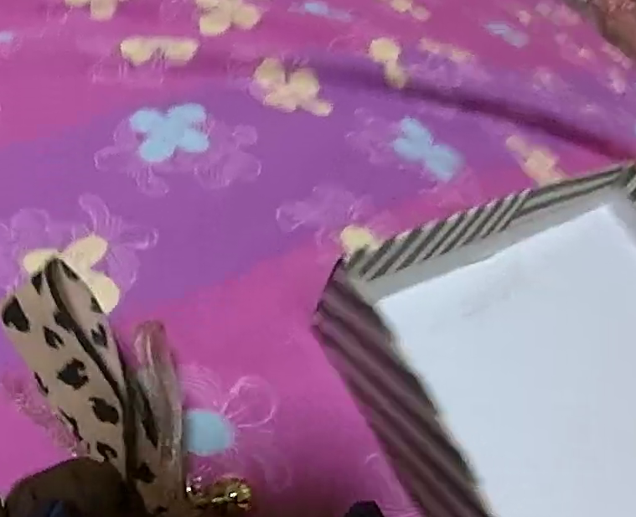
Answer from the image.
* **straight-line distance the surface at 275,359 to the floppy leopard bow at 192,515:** 6 cm
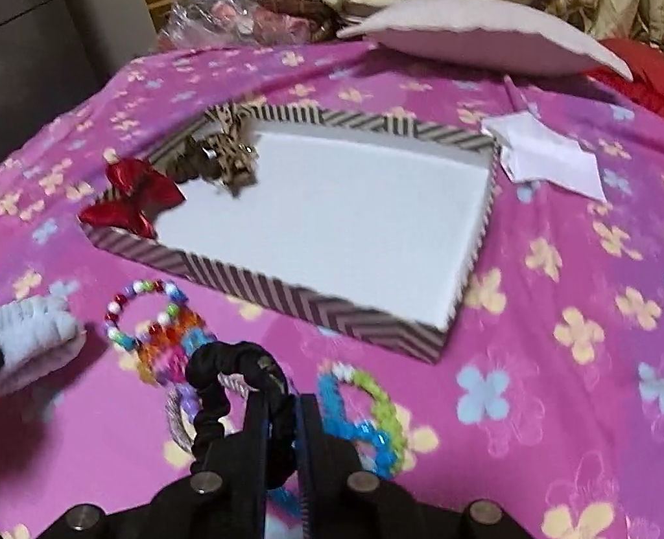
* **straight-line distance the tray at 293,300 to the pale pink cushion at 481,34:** 48 cm
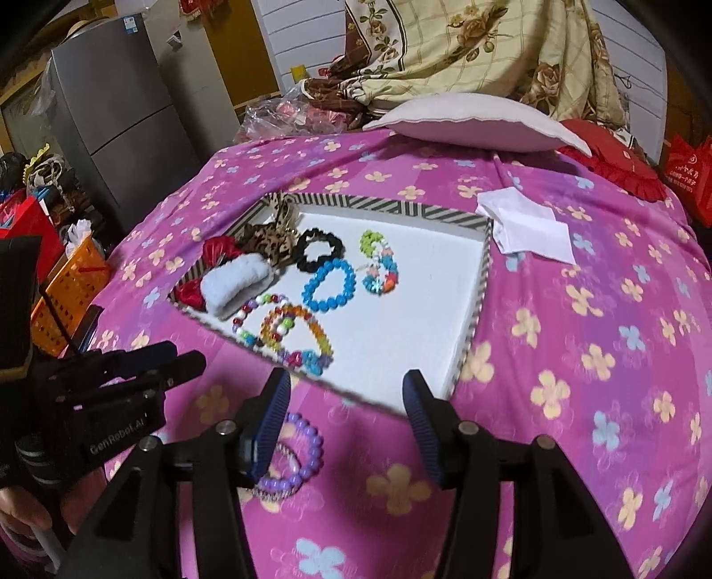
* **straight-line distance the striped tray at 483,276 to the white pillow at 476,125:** 34 cm
